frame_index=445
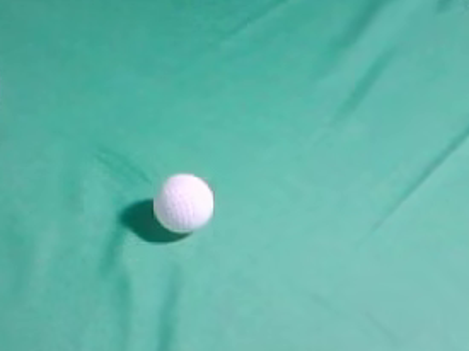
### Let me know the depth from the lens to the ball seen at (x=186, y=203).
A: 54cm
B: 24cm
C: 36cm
A

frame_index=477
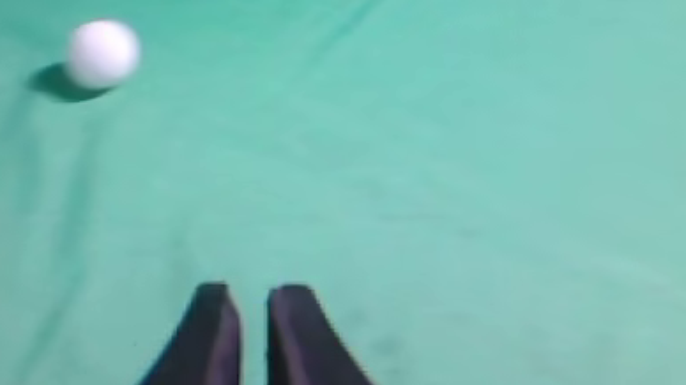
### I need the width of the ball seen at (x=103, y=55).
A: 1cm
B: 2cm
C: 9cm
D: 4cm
D

